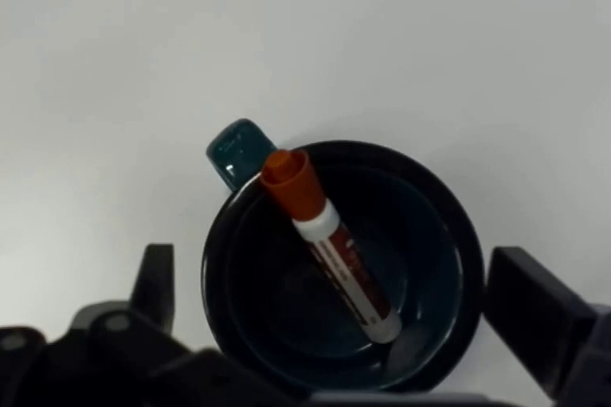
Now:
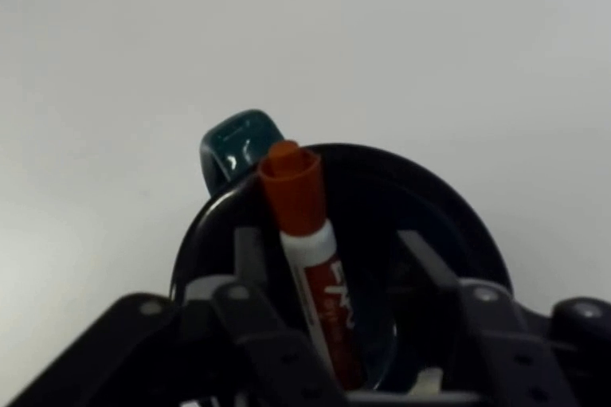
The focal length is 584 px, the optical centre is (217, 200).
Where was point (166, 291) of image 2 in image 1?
[198, 273]
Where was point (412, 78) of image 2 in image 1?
[367, 26]
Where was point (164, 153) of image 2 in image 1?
[166, 155]
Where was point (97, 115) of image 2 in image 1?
[101, 137]
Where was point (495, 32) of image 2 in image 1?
out of view
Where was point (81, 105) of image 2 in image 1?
[85, 132]
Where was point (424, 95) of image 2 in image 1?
[381, 39]
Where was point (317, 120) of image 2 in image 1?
[290, 90]
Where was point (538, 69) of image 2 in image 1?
out of view
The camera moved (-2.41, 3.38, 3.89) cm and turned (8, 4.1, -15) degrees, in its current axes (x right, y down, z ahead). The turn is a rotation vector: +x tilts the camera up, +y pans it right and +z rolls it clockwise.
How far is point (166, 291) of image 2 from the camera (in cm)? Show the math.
Match in image 1: (198, 273)
Lens distortion: small
Corrected for the turn = (198, 273) rotated by (-8, -4.1, 15) degrees = (126, 344)
Parallax in y = 344 - 291 = 53 px
Pixels from centre = 344 - 200 = 144 px
Depth = (focal length × move down - pixels from centre × move ahead) / parallax = (584 × 3.38 - 144 × 3.89) / 53 = (1973.92 - 560.16) / 53 = 1413.76 / 53 = 26.7 cm
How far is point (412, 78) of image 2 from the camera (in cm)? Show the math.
Match in image 1: (367, 26)
Lens distortion: small
Corrected for the turn = (367, 26) rotated by (-8, -4.1, 15) degrees = (348, 150)
Parallax in y = 150 - 78 = 72 px
Pixels from centre = 150 - 200 = -50 px
Depth = (focal length × move down - pixels from centre × move ahead) / parallax = (584 × 3.38 - (-50) × 3.89) / 72 = (1973.92 - (-194.5)) / 72 = 2168.42 / 72 = 30.1 cm
